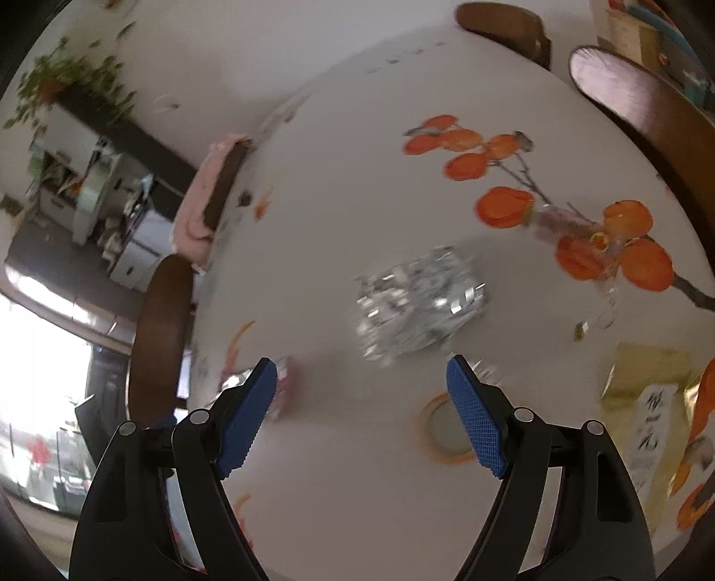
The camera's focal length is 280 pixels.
[request] Could you check if the surface at (233, 175) is closer to the camera than 2 m? Reply YES or NO.
[reply] YES
[request] Could you check if the surface at (498, 376) is closer to the camera than 0.1 m? Reply YES or NO.
[reply] NO
[request] Could you check if the surface at (143, 191) is closer to the camera than 0.6 m? Reply YES or NO.
[reply] NO
[request] Could you check if the surface at (332, 456) is closer to the camera than 0.1 m? Reply YES or NO.
[reply] NO
[request] Could you check if the surface at (554, 281) is closer to the camera than 0.3 m? Reply YES or NO.
[reply] YES
[request] Could you check if the surface at (493, 391) is closer to the camera than 0.04 m? Reply YES or NO.
[reply] NO
[request] More than 0.5 m between the camera and the surface at (235, 131)? Reply YES or NO.
[reply] YES
